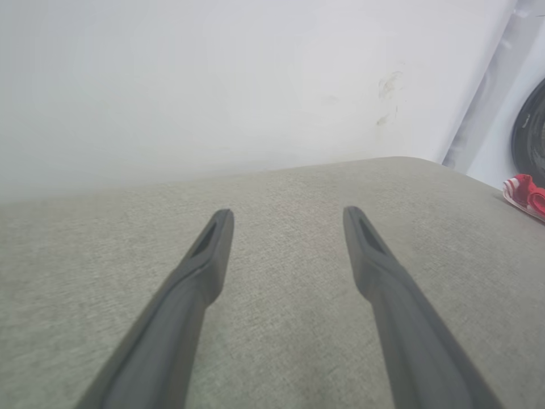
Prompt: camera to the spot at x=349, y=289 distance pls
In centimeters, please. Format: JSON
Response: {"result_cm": 18.6}

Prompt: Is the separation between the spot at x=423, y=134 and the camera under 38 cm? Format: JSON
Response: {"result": false}

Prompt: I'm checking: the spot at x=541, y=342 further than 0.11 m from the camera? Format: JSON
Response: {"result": true}

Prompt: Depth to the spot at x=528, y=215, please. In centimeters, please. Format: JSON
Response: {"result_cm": 35.0}

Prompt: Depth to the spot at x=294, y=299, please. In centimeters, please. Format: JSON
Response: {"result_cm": 17.5}

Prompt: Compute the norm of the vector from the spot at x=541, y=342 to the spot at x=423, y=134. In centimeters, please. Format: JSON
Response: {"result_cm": 83.7}

